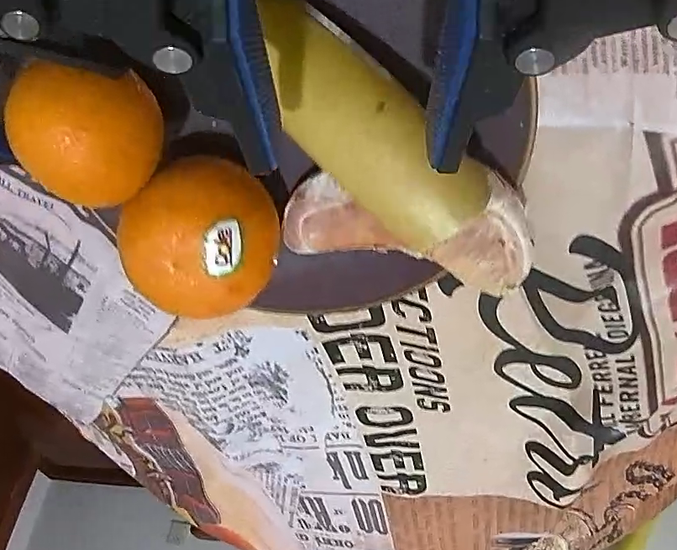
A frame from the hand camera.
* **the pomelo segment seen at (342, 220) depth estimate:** 0.20 meters
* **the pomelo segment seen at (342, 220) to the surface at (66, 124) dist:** 0.11 meters
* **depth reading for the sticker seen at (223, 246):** 0.18 meters
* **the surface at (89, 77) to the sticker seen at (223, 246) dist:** 0.08 meters
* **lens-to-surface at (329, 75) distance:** 0.14 meters
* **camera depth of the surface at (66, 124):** 0.15 meters
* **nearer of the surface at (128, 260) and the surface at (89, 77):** The surface at (89, 77)
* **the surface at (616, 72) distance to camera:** 0.16 meters
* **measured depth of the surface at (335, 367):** 0.32 meters
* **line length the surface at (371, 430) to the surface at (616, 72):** 0.30 meters
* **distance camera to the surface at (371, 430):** 0.37 meters
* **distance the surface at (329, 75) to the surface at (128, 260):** 0.11 meters
